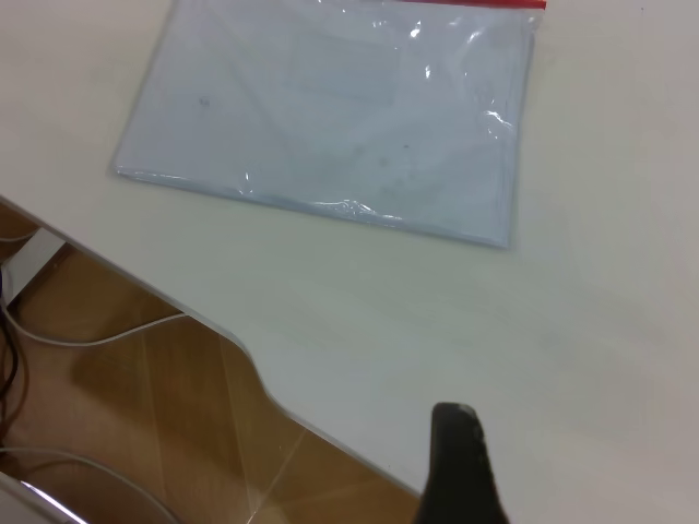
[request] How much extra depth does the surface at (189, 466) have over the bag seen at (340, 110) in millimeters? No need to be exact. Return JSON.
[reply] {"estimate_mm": 643}
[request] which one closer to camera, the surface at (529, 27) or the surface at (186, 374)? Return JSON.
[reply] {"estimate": "surface at (529, 27)"}
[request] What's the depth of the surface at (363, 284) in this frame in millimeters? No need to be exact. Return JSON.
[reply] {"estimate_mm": 490}
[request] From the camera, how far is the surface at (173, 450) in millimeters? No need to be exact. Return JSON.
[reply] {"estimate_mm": 1206}
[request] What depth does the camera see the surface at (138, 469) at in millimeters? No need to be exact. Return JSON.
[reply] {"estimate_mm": 1189}
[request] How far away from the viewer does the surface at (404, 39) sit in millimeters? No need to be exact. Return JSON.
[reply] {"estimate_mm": 586}
